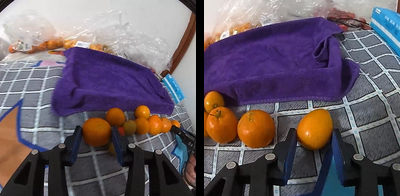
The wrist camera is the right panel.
the smaller oval orange fruit at pixel (315, 128) span across (centimetres): 4
the smaller oval orange fruit at pixel (315, 128) compared to the purple towel at pixel (269, 64), nearer: smaller oval orange fruit
